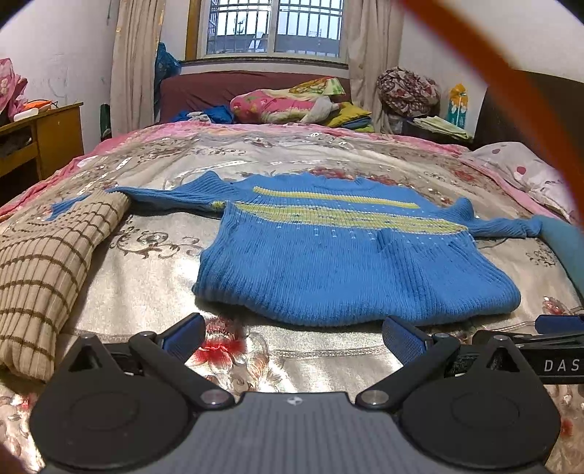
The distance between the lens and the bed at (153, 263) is 247 mm.
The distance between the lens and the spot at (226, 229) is 263 mm.
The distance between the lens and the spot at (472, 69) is 1266 mm.
